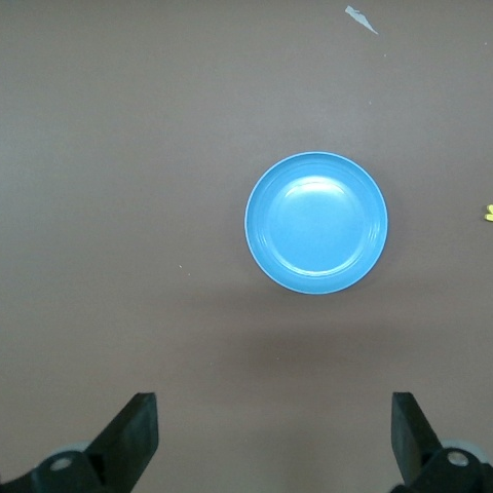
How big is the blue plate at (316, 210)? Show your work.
True size ≈ 19.5 cm
Edges: (316, 152), (316, 293)
Size in the image = 293 − 152 = 141 px
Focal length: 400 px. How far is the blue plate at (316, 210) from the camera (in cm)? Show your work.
Distance from the camera = focal length × true size ÷ size in the image = 400 × 19.5 ÷ 141 = 55.3 cm
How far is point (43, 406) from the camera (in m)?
0.630
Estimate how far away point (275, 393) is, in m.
0.612
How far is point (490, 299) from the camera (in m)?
0.579
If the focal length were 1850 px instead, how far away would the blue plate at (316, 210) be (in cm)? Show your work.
Distance from the camera = focal length × true size ÷ size in the image = 1850 × 19.5 ÷ 141 = 255.9 cm
